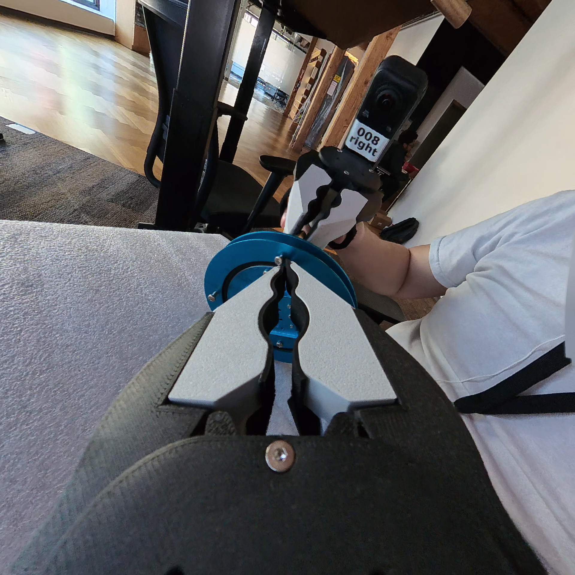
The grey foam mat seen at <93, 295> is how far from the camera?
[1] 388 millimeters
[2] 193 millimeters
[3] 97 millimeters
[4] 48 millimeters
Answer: [2] 193 millimeters
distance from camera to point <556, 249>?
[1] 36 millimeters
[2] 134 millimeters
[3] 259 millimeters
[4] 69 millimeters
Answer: [3] 259 millimeters
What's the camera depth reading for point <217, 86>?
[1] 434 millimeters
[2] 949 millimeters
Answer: [1] 434 millimeters
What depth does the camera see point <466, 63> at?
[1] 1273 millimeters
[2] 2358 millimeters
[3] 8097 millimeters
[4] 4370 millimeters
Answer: [4] 4370 millimeters
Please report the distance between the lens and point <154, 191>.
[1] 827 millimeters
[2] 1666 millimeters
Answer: [2] 1666 millimeters
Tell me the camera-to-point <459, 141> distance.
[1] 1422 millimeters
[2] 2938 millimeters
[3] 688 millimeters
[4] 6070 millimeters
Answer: [2] 2938 millimeters
